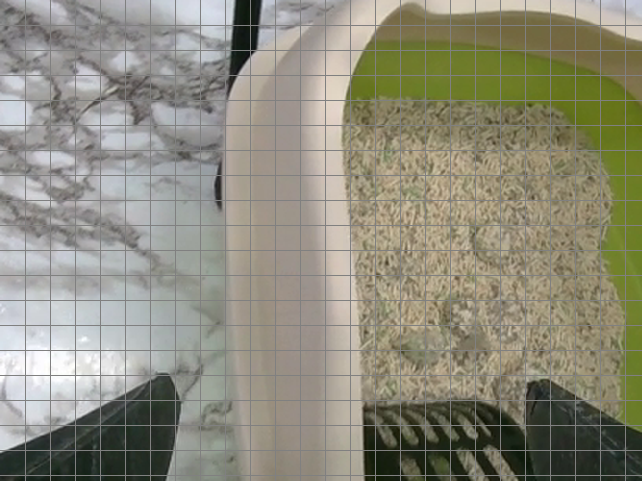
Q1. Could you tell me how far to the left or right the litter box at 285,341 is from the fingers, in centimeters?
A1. 3.0 cm to the left

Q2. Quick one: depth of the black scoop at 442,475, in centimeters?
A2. 28.8 cm

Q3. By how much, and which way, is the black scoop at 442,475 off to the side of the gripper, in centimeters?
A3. 3.8 cm to the right

